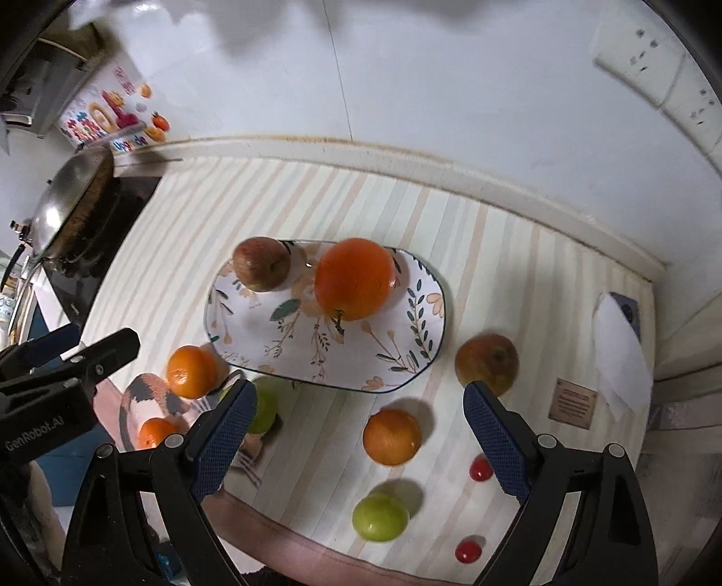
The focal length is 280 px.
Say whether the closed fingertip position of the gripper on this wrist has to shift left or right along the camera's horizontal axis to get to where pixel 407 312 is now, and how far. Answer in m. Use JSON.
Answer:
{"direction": "right", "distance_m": 0.051}

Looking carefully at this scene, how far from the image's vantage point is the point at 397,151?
33.4 cm

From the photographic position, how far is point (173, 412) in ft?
0.962

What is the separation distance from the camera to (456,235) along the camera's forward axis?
1.078 feet

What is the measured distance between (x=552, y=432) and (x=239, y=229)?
1.611 feet

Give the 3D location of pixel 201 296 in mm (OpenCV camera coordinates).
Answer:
(-219, -14, 345)

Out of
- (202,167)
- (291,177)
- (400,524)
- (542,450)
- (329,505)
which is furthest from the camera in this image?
(202,167)

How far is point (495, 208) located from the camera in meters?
0.336

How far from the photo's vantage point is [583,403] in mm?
239

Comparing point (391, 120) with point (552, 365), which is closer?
point (552, 365)

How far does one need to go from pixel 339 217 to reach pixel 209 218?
22.3 centimetres

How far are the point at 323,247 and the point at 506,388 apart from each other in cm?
24.4

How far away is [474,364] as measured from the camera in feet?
0.758

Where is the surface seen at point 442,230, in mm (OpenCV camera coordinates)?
(106, -97, 333)

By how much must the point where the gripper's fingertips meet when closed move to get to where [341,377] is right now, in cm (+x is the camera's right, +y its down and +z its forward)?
(-1.8, 3.3, 13.9)

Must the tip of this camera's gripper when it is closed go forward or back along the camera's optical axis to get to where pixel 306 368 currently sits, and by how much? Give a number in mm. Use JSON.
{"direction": "forward", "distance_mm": 149}

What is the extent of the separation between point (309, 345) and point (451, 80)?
0.327 meters

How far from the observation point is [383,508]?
0.198m

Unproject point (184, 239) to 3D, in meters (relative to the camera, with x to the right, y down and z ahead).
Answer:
(-0.287, -0.111, 0.387)

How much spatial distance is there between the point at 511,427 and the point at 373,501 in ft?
0.635

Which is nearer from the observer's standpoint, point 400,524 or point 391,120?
point 400,524

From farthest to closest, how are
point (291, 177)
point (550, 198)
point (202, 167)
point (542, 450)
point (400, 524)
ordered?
point (202, 167)
point (291, 177)
point (550, 198)
point (400, 524)
point (542, 450)

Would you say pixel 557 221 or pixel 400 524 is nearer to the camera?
pixel 400 524

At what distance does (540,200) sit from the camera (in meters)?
0.291

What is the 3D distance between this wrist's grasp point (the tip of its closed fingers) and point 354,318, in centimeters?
13.4

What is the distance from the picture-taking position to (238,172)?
0.421 m

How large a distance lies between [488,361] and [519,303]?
0.113 m
